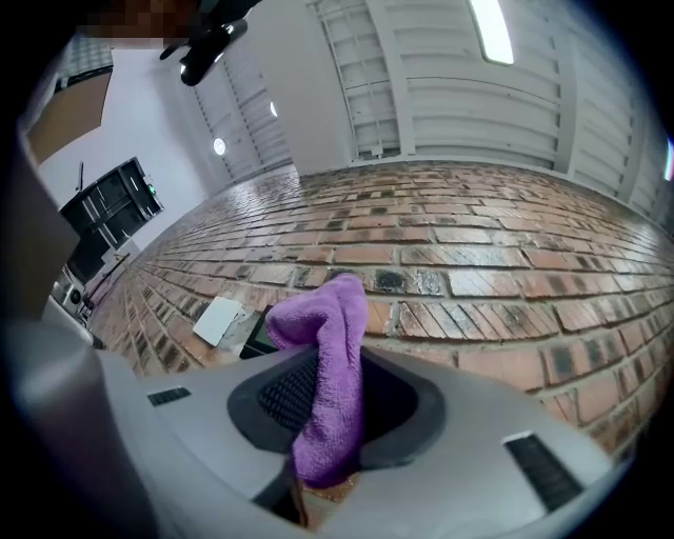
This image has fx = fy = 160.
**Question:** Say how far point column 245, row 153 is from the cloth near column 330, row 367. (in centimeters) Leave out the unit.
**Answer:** 500.7

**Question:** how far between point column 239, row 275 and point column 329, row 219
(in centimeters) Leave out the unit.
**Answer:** 27.2

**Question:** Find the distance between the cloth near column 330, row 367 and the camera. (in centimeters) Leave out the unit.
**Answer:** 9.2

